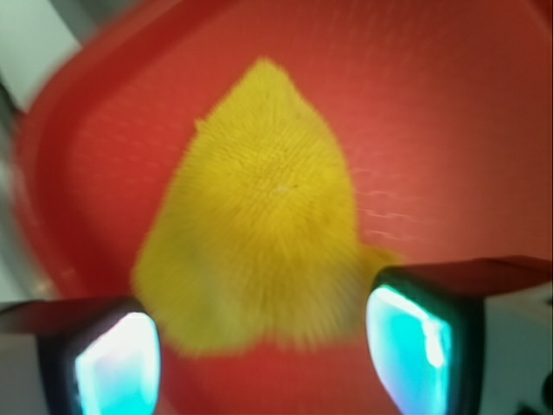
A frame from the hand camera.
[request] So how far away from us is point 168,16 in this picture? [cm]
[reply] Somewhere near 11.2 centimetres.
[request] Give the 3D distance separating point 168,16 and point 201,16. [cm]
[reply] Estimated: 1.4 centimetres.
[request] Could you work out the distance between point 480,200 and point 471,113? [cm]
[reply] Approximately 3.7 centimetres.
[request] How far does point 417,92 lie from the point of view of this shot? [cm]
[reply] Approximately 11.7 centimetres.
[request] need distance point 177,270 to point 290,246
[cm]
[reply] Just about 4.7 centimetres.
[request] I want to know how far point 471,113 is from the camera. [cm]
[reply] The depth is 11.6 centimetres.
